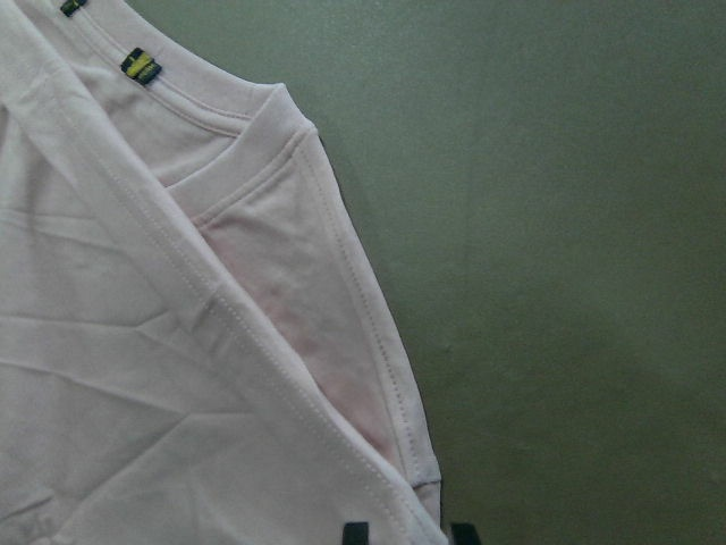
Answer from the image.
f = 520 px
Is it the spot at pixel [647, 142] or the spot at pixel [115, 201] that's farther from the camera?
The spot at pixel [115, 201].
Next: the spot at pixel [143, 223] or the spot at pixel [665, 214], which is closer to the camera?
It looks like the spot at pixel [665, 214] is nearer.
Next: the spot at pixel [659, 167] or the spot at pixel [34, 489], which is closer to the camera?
The closer one is the spot at pixel [659, 167].
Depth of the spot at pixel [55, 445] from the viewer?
Close to 21cm.
